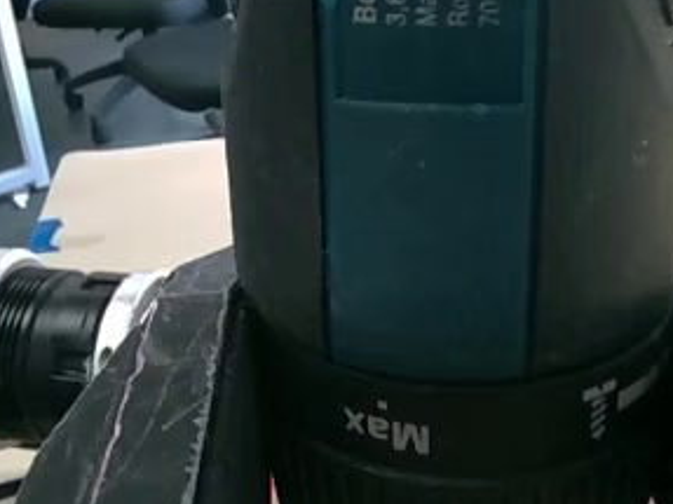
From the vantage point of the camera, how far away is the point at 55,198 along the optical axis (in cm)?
60.1

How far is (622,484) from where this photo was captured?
7.9 centimetres

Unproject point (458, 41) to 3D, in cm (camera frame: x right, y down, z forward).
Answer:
(0.8, -1.4, 6.0)

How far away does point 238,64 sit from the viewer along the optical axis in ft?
0.222

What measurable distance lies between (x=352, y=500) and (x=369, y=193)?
0.028m

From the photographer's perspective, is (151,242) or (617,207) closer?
(617,207)

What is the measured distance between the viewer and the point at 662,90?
0.063 metres

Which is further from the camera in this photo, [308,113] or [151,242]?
[151,242]

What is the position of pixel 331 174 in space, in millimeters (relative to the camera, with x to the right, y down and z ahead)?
(0, -6, 66)

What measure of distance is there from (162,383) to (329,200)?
0.018 m

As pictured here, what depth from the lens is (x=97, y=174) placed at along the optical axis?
630 mm

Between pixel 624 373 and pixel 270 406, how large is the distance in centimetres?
3.0

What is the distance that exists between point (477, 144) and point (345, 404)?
0.079 ft

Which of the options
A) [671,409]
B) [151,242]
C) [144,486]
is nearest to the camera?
[144,486]

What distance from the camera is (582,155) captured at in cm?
6.2

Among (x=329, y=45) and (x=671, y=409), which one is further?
(x=671, y=409)

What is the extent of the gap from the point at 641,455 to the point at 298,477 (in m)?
0.030

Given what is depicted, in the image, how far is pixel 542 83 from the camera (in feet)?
0.196

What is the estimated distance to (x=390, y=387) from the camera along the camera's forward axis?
7.1 cm

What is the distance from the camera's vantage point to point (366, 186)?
65mm

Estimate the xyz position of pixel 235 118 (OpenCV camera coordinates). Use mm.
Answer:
(-8, -10, 70)

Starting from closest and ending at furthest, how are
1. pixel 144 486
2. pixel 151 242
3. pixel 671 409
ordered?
pixel 144 486, pixel 671 409, pixel 151 242
